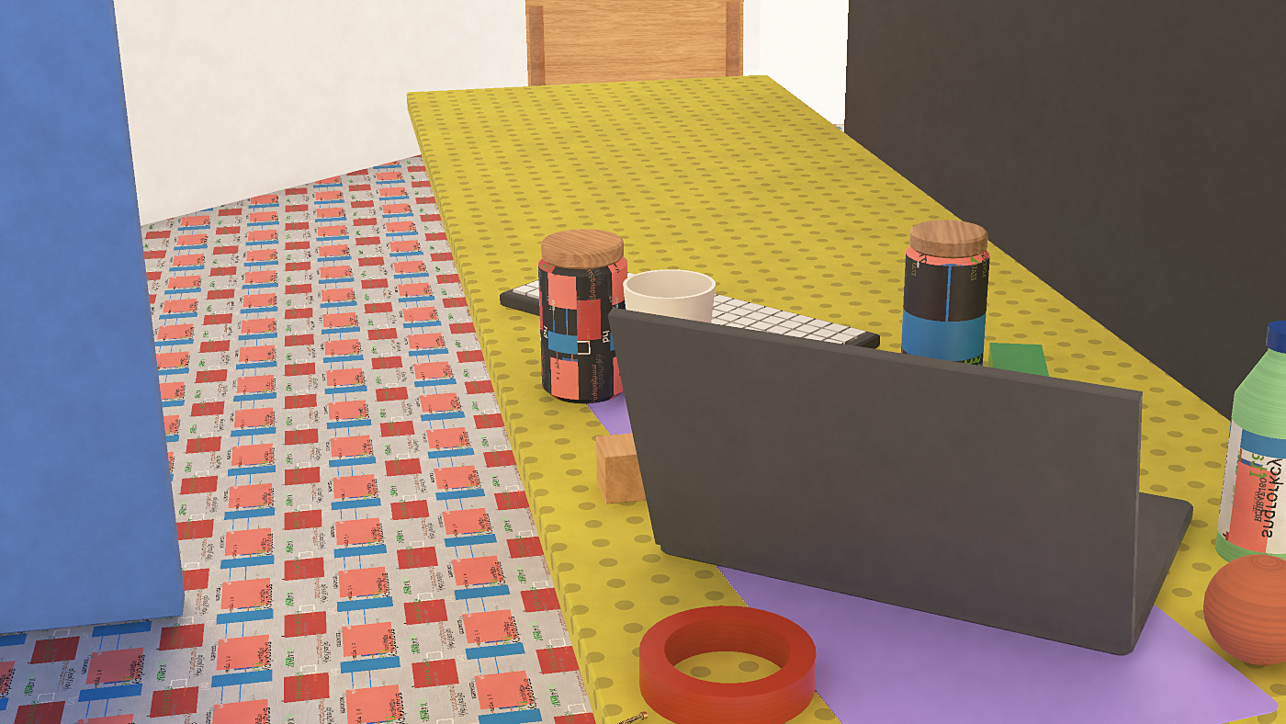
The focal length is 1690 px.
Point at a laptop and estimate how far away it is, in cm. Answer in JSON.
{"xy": [899, 478], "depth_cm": 103.3}
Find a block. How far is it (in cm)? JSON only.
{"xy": [618, 469], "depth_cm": 124.5}
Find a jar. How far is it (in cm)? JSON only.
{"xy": [946, 291], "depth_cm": 137.1}
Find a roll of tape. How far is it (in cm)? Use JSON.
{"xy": [727, 698], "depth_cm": 96.3}
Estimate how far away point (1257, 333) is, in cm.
159.7
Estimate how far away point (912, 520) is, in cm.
105.1
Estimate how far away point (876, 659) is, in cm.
104.5
